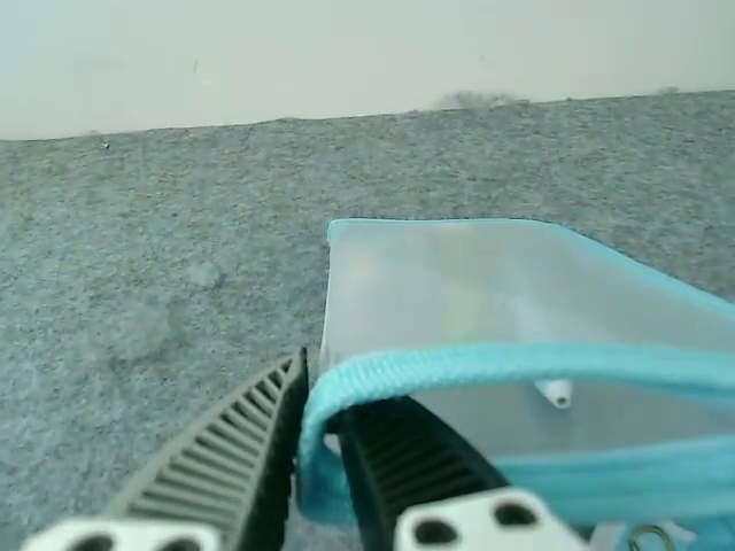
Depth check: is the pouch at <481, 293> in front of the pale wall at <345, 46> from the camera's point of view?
Yes
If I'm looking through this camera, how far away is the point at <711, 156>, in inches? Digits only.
13.5
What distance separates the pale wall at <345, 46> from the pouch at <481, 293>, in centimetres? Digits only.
24.9
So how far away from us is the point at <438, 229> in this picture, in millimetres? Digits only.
298
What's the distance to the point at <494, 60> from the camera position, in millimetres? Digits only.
401
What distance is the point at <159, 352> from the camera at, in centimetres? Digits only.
26.3
